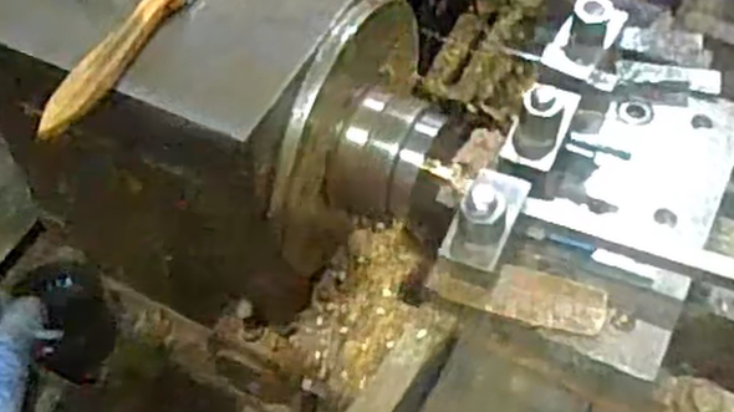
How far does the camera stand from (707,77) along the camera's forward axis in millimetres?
541

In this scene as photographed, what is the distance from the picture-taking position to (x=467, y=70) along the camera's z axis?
71.9 centimetres

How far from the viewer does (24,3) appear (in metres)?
0.463

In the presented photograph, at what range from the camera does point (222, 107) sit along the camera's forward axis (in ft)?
1.322

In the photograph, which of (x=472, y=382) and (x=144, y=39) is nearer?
(x=144, y=39)

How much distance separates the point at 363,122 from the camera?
46.5 cm

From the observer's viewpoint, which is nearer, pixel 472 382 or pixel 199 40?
pixel 199 40

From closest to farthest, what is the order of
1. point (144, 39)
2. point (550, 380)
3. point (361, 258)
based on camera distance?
point (144, 39) < point (550, 380) < point (361, 258)

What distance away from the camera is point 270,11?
0.443 meters

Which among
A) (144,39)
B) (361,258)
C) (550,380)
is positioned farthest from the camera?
(361,258)

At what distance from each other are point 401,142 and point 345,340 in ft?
0.397

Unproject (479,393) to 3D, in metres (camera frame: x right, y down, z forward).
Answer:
(0.055, 0.092, 0.474)

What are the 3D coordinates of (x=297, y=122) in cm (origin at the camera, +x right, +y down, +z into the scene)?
(-3.1, -3.8, 42.2)

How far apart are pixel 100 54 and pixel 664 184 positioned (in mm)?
294

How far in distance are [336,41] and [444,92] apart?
287 millimetres

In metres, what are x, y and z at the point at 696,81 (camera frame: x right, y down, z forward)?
(0.183, -0.070, 0.537)

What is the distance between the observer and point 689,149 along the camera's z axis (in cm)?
51.5

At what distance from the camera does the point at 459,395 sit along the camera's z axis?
47.5 cm

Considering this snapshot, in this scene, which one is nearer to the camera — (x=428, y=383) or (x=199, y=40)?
(x=199, y=40)

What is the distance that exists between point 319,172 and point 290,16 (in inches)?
2.98

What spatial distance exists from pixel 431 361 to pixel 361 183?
0.309 ft

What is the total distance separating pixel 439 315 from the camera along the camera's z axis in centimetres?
47.7

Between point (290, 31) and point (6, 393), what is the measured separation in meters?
0.228
